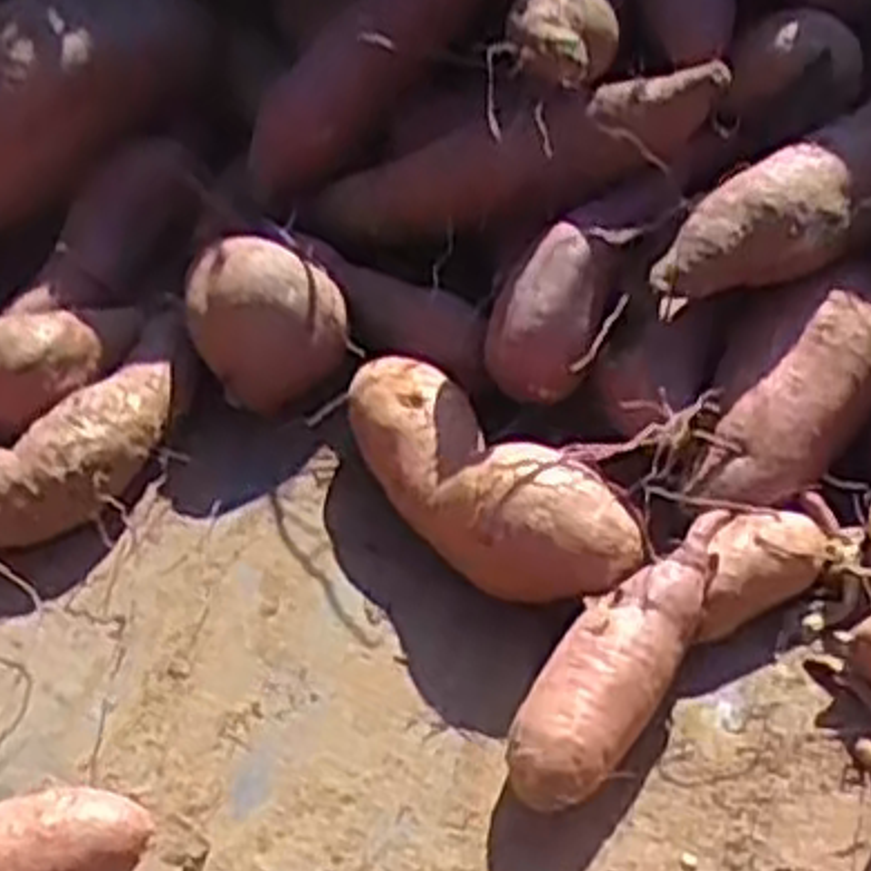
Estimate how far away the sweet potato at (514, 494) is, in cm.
54.2
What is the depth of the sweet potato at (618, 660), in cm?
49.7
